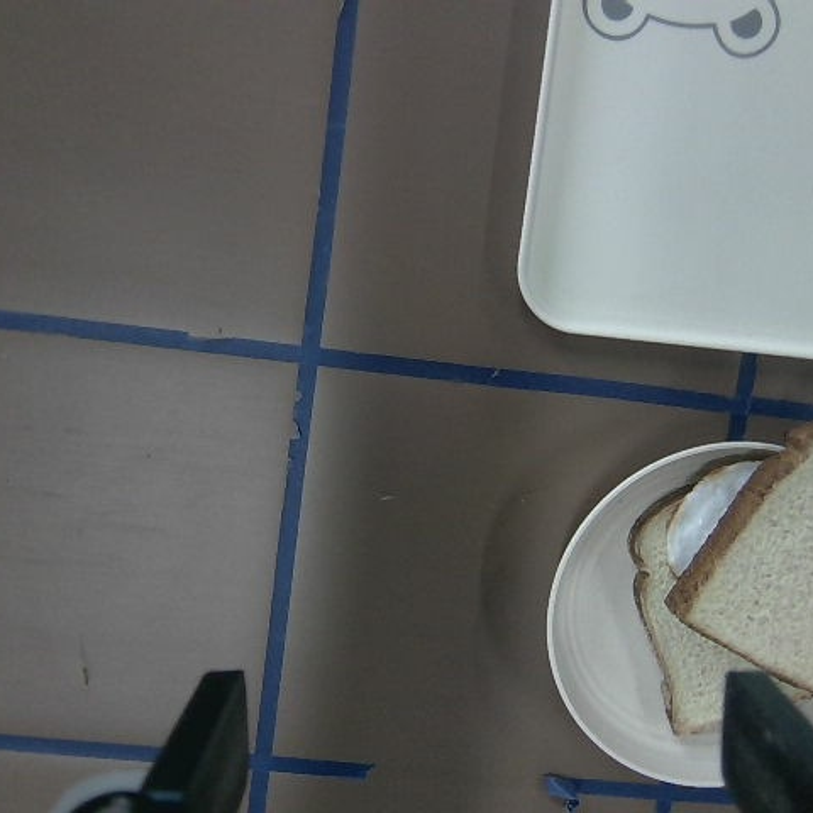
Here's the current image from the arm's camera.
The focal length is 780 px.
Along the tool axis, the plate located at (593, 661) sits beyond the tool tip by 267mm.
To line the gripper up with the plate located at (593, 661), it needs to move 86mm right.
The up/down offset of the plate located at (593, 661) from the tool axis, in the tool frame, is 112mm down.
